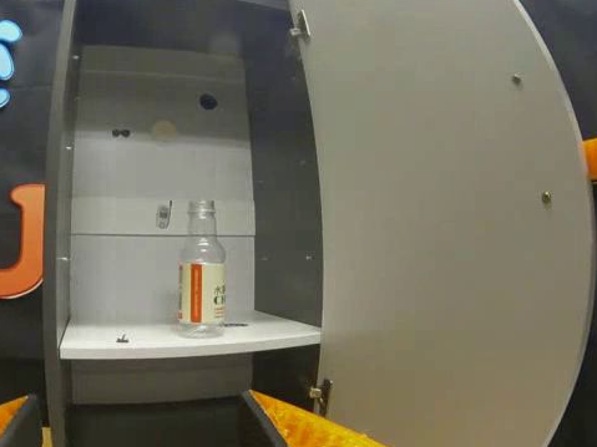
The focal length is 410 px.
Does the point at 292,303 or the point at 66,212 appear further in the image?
the point at 292,303

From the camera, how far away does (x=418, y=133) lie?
0.37m

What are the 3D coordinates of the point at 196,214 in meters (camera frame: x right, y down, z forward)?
(-0.128, -0.012, 0.490)

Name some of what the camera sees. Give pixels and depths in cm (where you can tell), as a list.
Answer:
- bottle [202, 270]: 47.2 cm
- grey cabinet [62, 270]

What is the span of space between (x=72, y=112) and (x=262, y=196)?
14.19 inches

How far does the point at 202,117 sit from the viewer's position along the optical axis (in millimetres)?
710

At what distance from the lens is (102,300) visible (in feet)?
1.94

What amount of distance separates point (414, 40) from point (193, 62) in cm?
50.7

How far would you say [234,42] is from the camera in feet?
2.25

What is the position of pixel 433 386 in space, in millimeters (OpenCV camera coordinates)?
(141, 166, 336)

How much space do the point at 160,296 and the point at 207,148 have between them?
317 mm

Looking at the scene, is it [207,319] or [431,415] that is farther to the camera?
[207,319]

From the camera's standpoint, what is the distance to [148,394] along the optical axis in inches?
24.04

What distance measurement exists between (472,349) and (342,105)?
340mm

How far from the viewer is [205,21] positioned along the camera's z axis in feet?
1.91

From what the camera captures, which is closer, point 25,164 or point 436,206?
point 436,206

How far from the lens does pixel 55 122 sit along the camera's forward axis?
351 mm

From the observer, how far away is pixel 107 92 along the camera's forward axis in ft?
2.05
